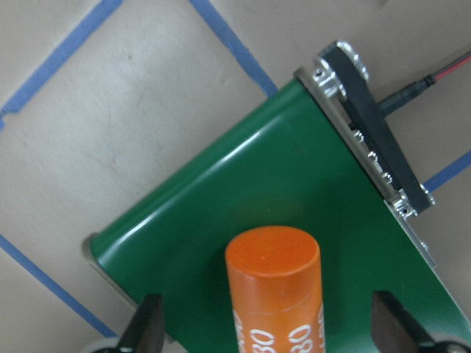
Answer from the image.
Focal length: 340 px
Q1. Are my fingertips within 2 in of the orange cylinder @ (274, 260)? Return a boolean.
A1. true

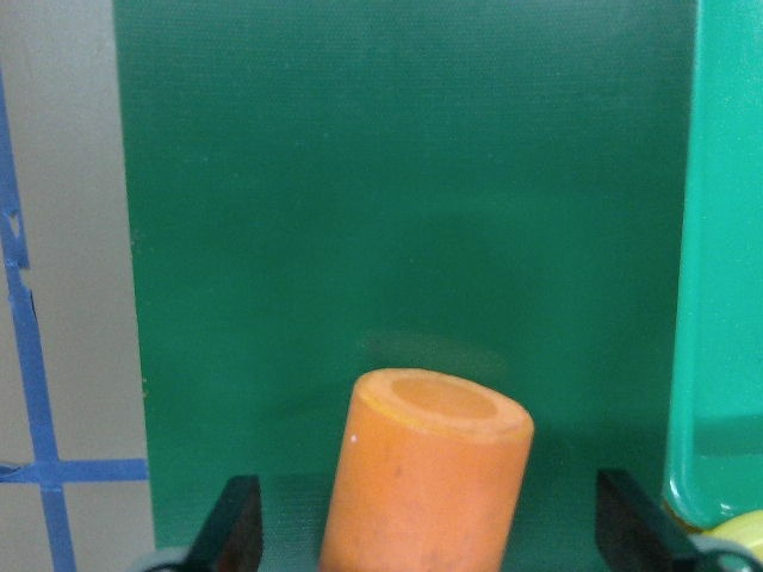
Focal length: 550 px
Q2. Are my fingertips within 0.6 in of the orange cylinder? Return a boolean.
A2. false

